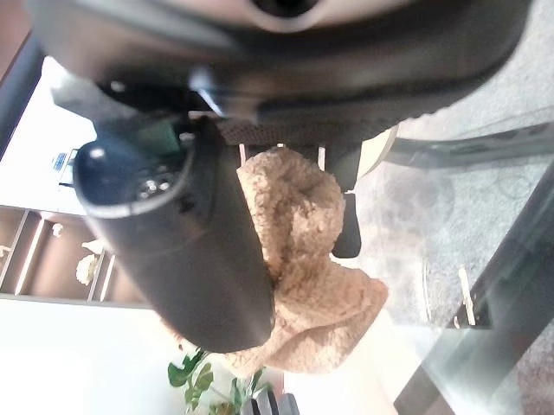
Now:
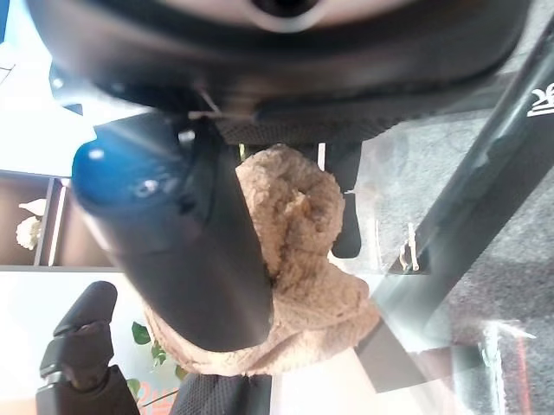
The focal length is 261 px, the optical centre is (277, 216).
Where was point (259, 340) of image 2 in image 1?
on the gripper
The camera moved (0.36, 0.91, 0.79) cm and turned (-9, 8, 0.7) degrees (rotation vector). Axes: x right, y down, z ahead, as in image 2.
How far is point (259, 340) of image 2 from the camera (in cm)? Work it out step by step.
Match in image 1: it moves with the camera, so can't triangulate
Depth ≈ 8.8 cm
